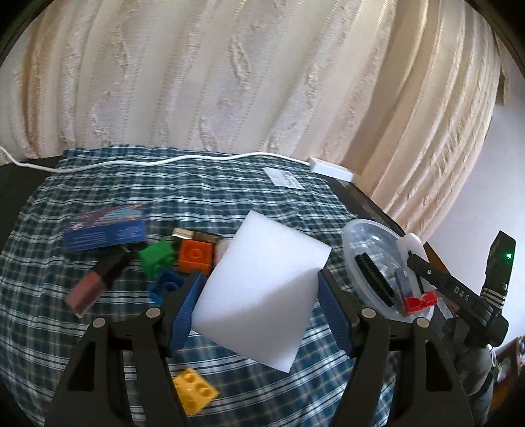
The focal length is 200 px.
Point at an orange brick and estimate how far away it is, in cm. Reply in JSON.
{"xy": [195, 256], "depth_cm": 20.3}
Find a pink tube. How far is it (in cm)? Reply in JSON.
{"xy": [93, 286], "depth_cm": 13.5}
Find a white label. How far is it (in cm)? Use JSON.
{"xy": [284, 177], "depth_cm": 45.7}
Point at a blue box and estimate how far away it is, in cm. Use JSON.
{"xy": [105, 230], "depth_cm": 16.1}
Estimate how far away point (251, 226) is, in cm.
12.8
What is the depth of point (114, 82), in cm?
23.9
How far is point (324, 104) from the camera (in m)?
0.424
